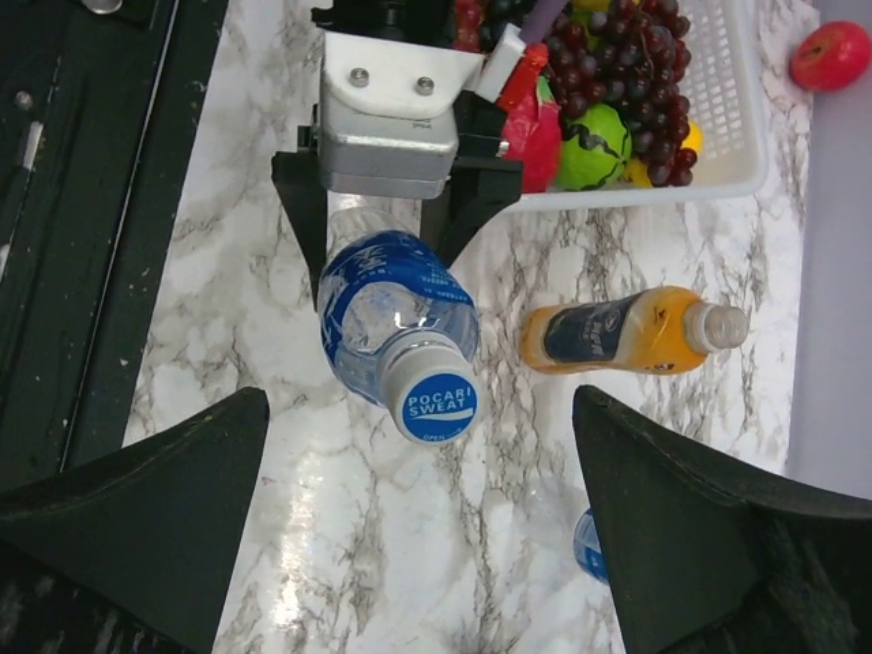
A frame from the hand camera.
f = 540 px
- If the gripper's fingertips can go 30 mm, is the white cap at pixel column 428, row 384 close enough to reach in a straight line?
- yes
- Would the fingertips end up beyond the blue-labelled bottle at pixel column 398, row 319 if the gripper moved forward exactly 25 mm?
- no
